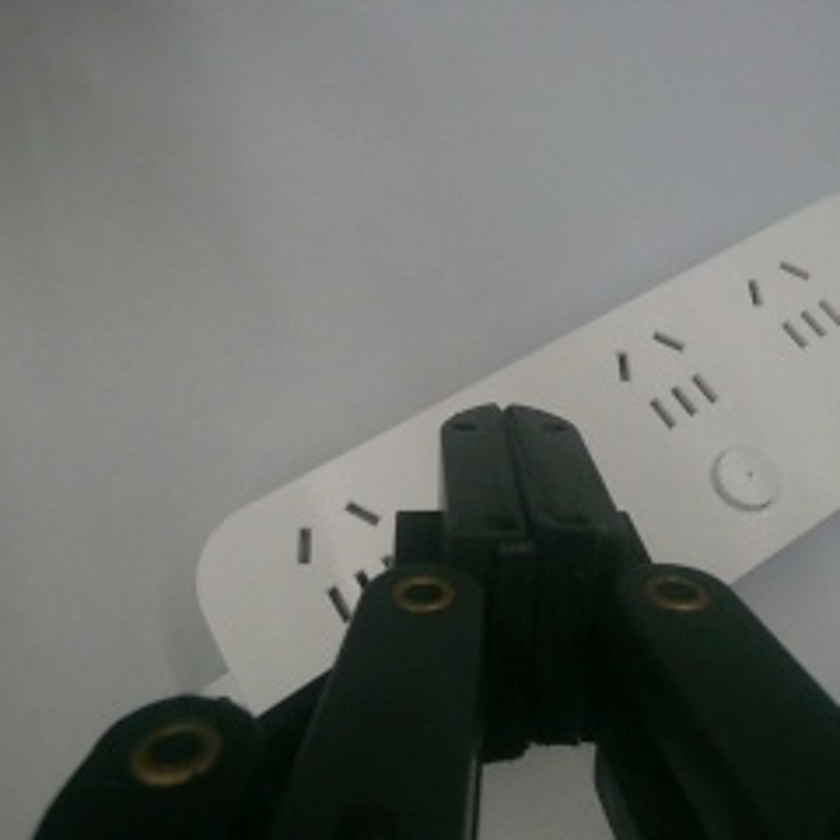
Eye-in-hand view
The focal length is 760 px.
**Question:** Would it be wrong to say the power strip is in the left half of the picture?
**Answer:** Yes.

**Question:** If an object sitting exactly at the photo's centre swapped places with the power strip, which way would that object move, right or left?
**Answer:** Right.

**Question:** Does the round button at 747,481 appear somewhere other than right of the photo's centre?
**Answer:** No.

